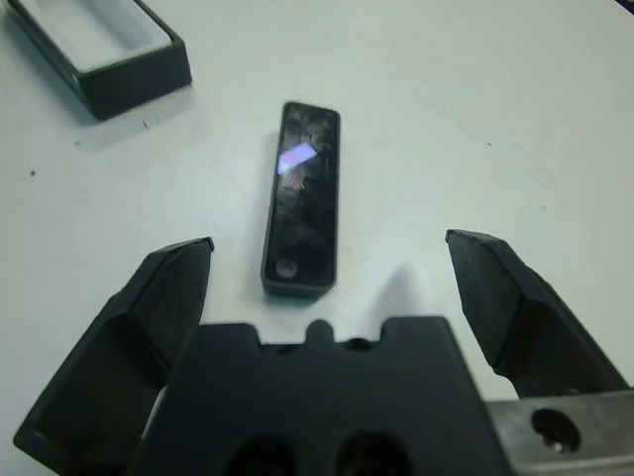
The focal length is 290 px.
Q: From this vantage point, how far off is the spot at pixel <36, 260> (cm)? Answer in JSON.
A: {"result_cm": 10.4}
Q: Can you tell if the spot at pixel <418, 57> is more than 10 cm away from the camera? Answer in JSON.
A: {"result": true}
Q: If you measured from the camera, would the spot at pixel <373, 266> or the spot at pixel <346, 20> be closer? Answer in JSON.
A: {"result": "spot at pixel <373, 266>"}
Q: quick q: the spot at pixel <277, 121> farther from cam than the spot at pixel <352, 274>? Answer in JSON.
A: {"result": true}
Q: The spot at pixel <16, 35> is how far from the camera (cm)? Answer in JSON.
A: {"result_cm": 14.2}
